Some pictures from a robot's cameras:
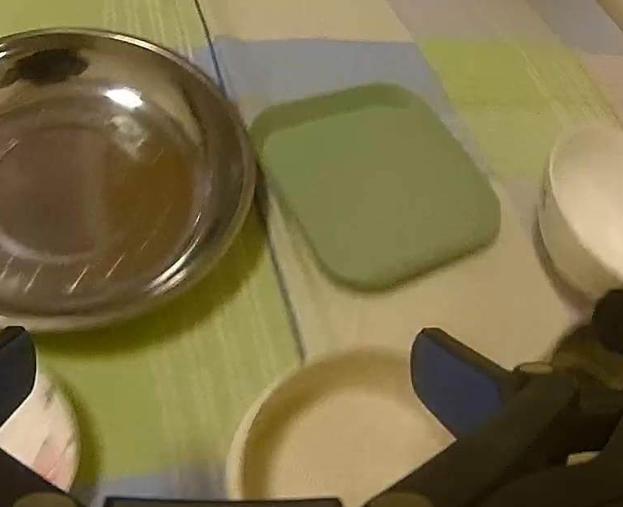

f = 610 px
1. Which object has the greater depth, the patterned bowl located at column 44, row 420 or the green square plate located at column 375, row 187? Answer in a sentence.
Comparing how far the patterned bowl located at column 44, row 420 and the green square plate located at column 375, row 187 are from the camera, the farther is the green square plate.
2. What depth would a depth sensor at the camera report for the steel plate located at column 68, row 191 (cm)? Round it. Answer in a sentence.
The depth of the steel plate located at column 68, row 191 is 32 cm.
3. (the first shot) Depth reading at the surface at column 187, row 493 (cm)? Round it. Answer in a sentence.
The surface at column 187, row 493 appears at a camera distance of 26 cm.
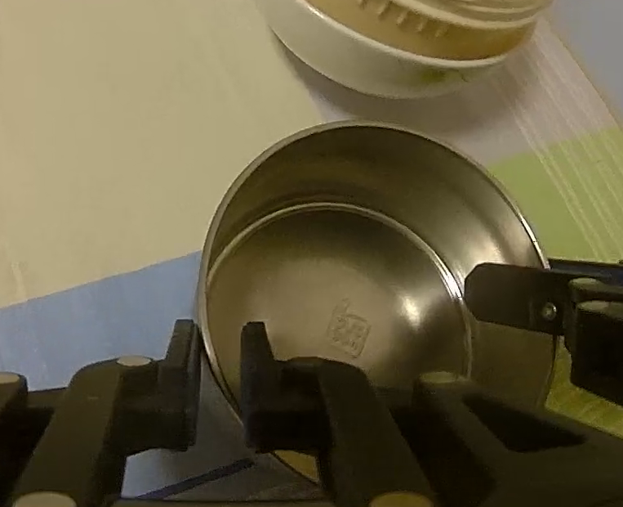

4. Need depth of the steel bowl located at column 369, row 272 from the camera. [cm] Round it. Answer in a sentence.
The camera sees the steel bowl located at column 369, row 272 at a depth of 21 cm.
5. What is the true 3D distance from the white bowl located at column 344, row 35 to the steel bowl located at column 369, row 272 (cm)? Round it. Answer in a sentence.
Measured point to point, the white bowl located at column 344, row 35 and the steel bowl located at column 369, row 272 are 8 cm apart.
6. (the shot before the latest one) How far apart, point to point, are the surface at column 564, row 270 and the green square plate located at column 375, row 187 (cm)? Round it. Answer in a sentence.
From the surface at column 564, row 270 to the green square plate located at column 375, row 187 it is 13 cm.
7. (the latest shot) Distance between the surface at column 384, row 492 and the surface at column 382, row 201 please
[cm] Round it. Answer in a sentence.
The straight-line distance between the surface at column 384, row 492 and the surface at column 382, row 201 is 15 cm.
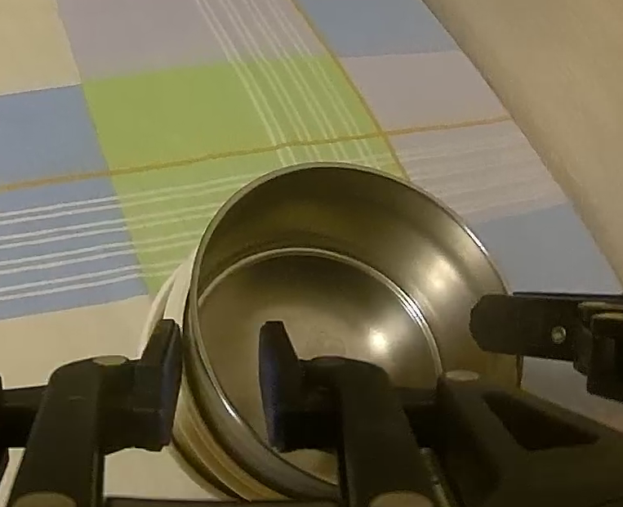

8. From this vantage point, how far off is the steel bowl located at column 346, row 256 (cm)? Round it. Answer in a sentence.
Along the camera's viewing axis, the steel bowl located at column 346, row 256 is 22 cm out.
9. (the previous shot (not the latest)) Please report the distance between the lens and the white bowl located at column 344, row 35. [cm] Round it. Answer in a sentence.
The distance between the lens and the white bowl located at column 344, row 35 is 19 cm.
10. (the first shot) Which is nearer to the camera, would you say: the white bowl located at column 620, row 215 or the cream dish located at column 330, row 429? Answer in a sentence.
Of the white bowl located at column 620, row 215 and the cream dish located at column 330, row 429, the lower depth value goes to the cream dish.
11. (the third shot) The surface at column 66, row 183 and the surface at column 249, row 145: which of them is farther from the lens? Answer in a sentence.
Between the surface at column 66, row 183 and the surface at column 249, row 145, the one lying at greater depth is the surface at column 249, row 145.
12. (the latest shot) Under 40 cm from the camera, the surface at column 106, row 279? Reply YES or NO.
YES
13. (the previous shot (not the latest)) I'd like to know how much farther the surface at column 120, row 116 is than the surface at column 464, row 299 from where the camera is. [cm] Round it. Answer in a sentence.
The range offset of the surface at column 120, row 116 beyond the surface at column 464, row 299 is 3 cm.
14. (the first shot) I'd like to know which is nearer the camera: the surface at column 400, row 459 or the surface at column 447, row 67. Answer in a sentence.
Of the surface at column 400, row 459 and the surface at column 447, row 67, the one in front from the camera's view is the surface at column 400, row 459.
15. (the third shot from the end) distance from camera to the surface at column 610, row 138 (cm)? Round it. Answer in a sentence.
The scene depth at the surface at column 610, row 138 is 37 cm.
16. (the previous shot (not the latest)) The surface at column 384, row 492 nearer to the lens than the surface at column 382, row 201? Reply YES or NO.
YES
